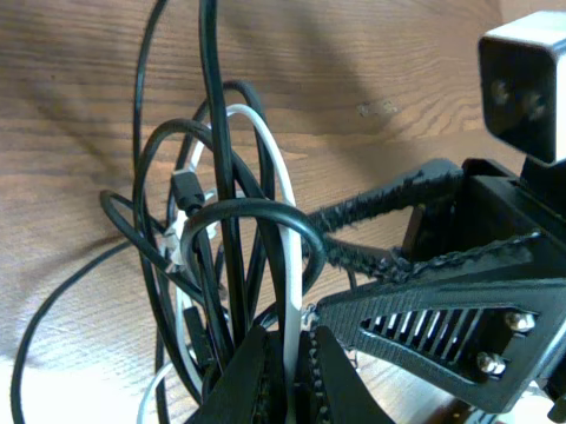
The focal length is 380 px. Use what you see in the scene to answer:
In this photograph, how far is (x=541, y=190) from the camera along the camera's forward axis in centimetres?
15.0

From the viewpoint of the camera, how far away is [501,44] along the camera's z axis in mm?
119

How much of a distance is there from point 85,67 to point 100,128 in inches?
1.73

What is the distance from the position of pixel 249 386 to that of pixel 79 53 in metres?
0.285

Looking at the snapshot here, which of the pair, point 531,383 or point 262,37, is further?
point 262,37

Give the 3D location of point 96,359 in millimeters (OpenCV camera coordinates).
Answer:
(-127, 101, 261)

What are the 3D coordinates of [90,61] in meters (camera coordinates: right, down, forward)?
(-0.138, -0.107, 0.275)

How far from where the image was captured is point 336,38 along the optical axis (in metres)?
0.445

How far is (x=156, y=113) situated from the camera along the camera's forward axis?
302 millimetres

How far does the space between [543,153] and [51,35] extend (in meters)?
0.296

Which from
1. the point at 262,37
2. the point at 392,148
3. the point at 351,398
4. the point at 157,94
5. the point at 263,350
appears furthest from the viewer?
the point at 392,148

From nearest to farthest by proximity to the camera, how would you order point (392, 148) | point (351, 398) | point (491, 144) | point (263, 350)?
1. point (351, 398)
2. point (263, 350)
3. point (392, 148)
4. point (491, 144)

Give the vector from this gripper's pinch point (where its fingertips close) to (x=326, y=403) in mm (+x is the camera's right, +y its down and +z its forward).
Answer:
(6, -3, -34)

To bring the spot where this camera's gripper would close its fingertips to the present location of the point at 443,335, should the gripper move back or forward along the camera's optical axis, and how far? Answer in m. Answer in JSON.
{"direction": "forward", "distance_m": 0.032}

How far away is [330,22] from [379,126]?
0.136 meters

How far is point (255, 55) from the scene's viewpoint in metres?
0.369

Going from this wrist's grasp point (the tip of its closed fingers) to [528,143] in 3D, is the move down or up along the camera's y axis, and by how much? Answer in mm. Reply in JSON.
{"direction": "up", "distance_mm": 56}

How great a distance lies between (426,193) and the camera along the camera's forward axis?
165 millimetres

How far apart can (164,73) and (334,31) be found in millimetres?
229

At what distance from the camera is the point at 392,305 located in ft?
0.392

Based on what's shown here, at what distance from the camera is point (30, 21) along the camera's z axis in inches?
9.98

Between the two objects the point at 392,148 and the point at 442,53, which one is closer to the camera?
the point at 392,148

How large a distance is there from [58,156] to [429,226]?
9.31 inches

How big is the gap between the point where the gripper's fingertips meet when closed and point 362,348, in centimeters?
4.3

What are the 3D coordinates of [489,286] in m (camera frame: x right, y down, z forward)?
(0.062, 0.022, 0.112)

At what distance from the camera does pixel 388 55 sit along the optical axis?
1.671ft
